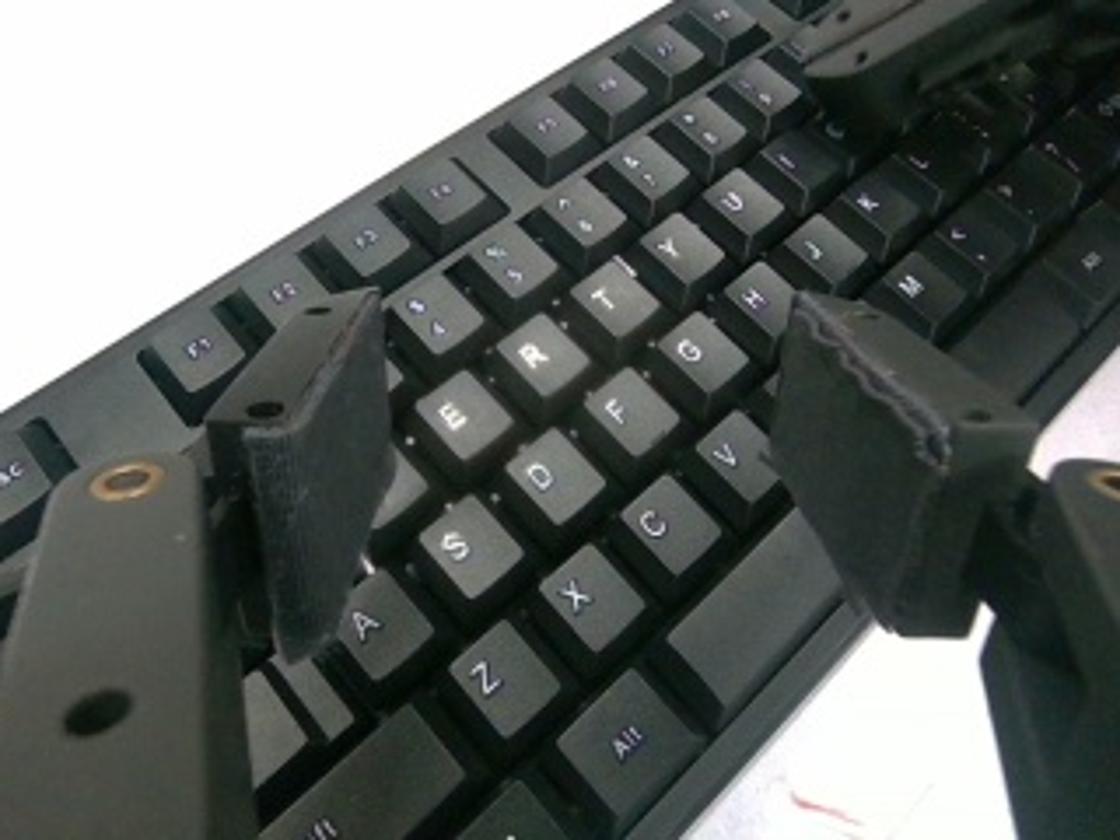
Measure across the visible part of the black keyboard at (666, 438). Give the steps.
Physical size ~ 13.0 cm
Edge pixels: (473, 125), (817, 682)
Size in the image = sqrt((817 - 473)**2 + (682 - 125)**2) = 655 px
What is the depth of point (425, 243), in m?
0.153
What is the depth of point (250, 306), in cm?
14.1
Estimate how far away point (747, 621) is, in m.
0.125
